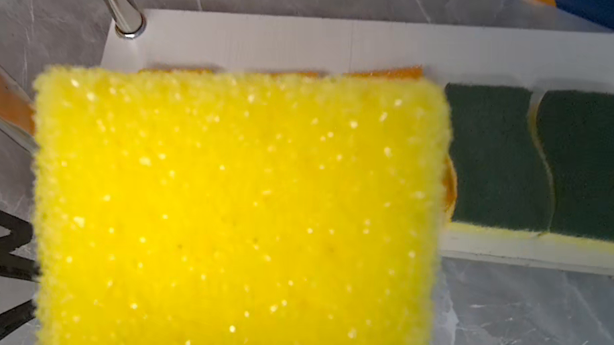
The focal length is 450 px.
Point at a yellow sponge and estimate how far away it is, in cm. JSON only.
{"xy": [239, 258], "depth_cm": 7.6}
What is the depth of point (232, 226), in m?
0.076
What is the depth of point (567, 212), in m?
0.327
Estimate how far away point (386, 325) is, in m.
0.077
